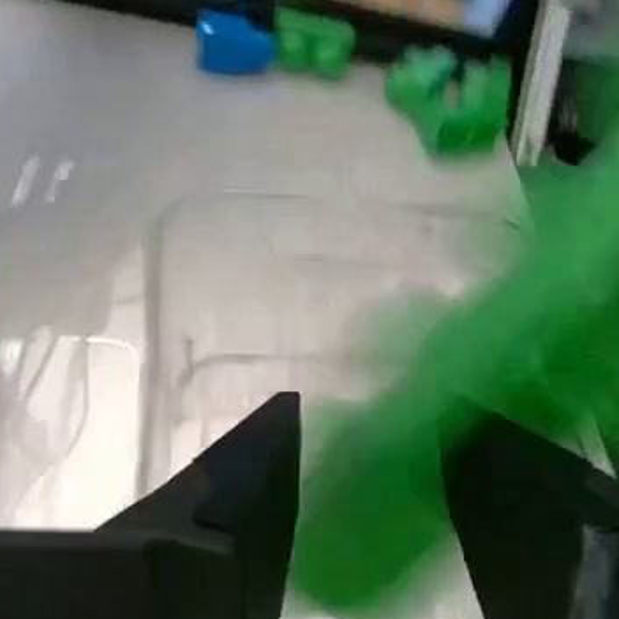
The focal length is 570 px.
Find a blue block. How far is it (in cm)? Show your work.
Location: (233, 46)
Endpoints: (198, 43), (272, 43)
Apparent size = 272 − 198 = 74 px
Actual size ≈ 5.7 cm
Distance = focal length × actual size ÷ apparent size = 570 × 5.7 ÷ 74 = 43.9 cm
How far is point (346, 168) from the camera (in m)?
0.422
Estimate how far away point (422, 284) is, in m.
0.372
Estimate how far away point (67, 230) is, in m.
0.335
